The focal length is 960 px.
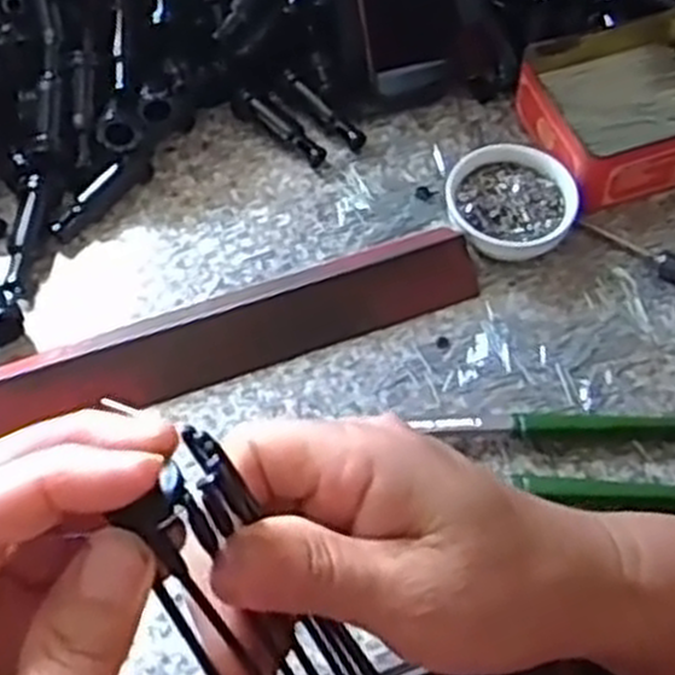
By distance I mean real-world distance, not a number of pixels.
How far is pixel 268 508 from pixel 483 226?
0.298 m

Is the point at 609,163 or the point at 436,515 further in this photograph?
the point at 609,163

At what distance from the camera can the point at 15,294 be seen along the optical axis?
533 mm

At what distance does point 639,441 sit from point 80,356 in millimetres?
284

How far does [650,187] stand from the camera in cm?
54.9

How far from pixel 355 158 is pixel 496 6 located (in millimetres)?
137

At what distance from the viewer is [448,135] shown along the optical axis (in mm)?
594

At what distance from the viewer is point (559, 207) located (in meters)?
0.536

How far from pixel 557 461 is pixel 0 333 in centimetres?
29.1

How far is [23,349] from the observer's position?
0.525m

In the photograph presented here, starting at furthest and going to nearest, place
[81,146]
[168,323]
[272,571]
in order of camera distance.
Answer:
[81,146] > [168,323] > [272,571]

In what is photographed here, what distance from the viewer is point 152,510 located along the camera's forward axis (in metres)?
0.230

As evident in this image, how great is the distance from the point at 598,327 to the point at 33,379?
0.964 ft

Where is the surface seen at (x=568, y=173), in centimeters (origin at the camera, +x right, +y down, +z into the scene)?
(13.2, -9.4, 53.7)

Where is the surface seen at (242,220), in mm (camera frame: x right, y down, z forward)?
(-55, -69, 563)

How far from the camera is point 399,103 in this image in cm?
60.0

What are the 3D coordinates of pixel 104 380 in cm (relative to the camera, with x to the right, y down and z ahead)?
(-11.6, 2.0, 50.1)

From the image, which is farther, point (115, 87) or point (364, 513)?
point (115, 87)

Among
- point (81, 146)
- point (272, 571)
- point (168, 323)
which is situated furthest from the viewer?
point (81, 146)

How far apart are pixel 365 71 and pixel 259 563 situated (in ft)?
1.309

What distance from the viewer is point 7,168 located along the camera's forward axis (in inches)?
22.76

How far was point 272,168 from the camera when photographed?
0.583 meters
